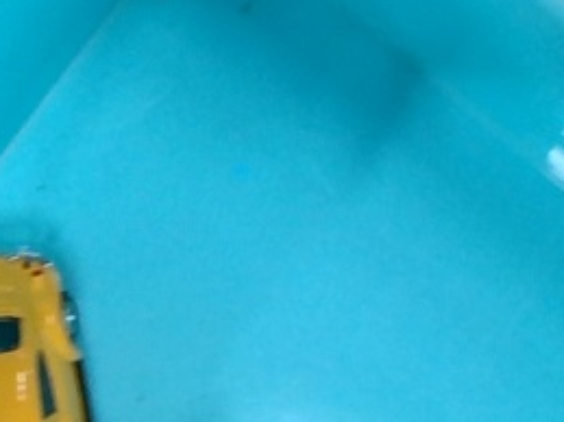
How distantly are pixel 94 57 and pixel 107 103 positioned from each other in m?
0.015

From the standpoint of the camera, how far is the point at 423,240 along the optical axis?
0.275 meters

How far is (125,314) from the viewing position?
0.897 ft

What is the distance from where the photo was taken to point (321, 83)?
0.271m

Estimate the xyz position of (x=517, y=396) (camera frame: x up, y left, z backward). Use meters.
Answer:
(-0.061, -0.078, -0.280)

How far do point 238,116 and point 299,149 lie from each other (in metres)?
0.022

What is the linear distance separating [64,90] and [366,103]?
0.097 m

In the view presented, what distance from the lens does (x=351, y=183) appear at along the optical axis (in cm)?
27.3

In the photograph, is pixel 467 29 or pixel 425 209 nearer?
pixel 467 29

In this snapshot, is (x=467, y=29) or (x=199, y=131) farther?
(x=199, y=131)

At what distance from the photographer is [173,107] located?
26.9 centimetres

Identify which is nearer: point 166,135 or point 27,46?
point 27,46

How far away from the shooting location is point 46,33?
0.777 feet

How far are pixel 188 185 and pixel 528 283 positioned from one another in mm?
115

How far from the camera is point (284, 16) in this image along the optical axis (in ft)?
0.882

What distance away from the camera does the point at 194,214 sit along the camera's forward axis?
27.2 cm

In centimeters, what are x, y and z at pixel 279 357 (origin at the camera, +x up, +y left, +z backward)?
(-4.8, 0.1, -27.6)

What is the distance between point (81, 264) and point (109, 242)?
0.46 inches

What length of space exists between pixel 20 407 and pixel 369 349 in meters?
0.110

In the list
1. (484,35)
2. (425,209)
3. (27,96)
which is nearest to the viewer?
(484,35)

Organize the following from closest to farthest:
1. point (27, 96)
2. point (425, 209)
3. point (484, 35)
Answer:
point (484, 35) → point (27, 96) → point (425, 209)

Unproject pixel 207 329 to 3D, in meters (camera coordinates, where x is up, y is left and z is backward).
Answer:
(-0.039, 0.024, -0.275)

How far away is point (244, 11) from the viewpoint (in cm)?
26.8
